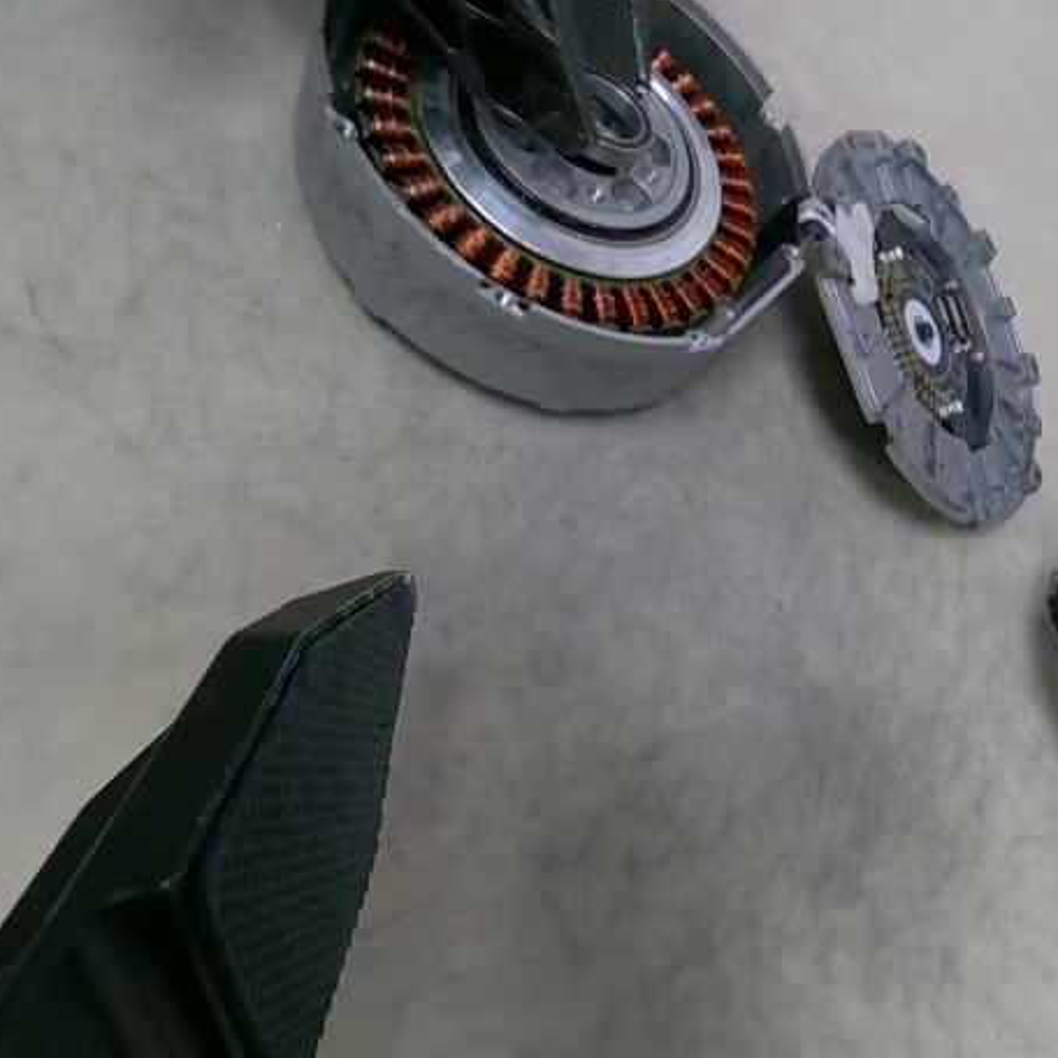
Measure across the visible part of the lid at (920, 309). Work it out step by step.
Real span ≈ 9.2 cm
Opposite edges: (856, 134), (997, 519)
Span in pixels = √((997 - 856)² + (519 - 134)²) = 410 px
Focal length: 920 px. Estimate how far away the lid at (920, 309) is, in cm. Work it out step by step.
Depth = focal length × real span / span in pixels = 920 × 9.2 / 410 = 20.6 cm
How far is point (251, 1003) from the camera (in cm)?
6.3
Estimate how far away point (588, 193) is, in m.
0.151
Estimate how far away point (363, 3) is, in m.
0.139
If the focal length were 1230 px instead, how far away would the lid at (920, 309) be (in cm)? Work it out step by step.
Depth = focal length × real span / span in pixels = 1230 × 9.2 / 410 = 27.6 cm
